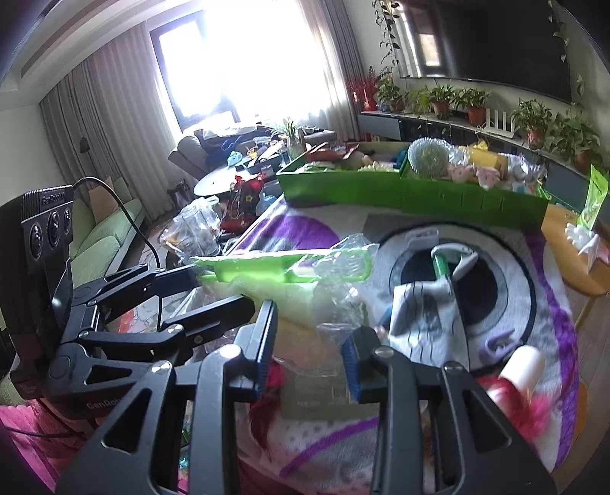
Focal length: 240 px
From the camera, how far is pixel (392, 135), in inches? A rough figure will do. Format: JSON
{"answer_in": 75}
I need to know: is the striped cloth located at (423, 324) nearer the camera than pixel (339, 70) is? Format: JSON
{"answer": true}
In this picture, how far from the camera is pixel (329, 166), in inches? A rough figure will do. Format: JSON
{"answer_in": 19}
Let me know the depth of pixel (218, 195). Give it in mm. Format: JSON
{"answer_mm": 1076}
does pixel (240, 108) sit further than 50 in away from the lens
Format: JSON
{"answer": true}
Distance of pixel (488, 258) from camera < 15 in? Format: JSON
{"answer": true}
